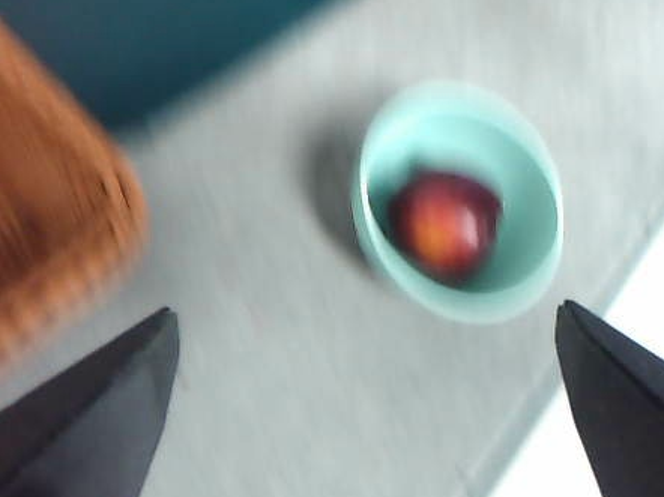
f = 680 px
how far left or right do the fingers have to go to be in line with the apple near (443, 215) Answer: Around 0.036 m right.
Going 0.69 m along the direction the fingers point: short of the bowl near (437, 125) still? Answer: nope
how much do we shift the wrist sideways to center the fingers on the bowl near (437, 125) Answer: 0.039 m right, roughly.
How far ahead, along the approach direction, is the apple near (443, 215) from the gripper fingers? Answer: About 0.210 m, forward only.
